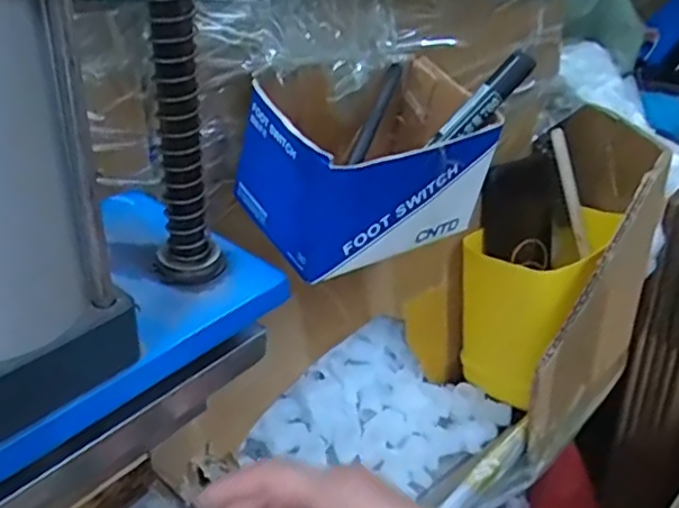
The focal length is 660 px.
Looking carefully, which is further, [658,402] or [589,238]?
[658,402]

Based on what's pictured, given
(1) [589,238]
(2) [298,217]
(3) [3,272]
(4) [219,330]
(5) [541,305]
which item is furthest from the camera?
(1) [589,238]

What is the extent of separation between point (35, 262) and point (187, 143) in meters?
0.084

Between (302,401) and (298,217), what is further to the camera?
(302,401)

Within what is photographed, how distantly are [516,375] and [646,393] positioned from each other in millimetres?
440

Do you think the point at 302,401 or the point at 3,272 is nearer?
the point at 3,272

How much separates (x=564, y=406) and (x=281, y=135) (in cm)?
30.8

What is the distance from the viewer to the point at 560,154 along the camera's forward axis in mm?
565

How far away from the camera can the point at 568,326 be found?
46.0cm

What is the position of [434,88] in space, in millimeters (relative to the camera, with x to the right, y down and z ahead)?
(56, -98, 388)

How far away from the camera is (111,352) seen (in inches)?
9.82

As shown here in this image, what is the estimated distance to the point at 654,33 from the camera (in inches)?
43.76

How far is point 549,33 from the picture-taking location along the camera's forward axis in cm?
52.4

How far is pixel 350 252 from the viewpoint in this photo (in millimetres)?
335

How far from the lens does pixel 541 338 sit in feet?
1.639

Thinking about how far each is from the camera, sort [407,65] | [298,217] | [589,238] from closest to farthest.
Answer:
[298,217] < [407,65] < [589,238]

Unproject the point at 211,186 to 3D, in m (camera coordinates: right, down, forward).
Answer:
(-0.072, -0.039, 0.373)

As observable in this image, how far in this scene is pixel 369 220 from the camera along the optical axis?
0.330 m

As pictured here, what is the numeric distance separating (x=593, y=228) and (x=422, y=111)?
0.260 metres

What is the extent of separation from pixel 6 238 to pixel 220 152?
17.3 centimetres

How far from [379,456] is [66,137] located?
0.354 meters

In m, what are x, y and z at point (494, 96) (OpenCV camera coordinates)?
(0.081, -0.083, 0.346)

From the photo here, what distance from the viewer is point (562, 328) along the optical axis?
460 mm
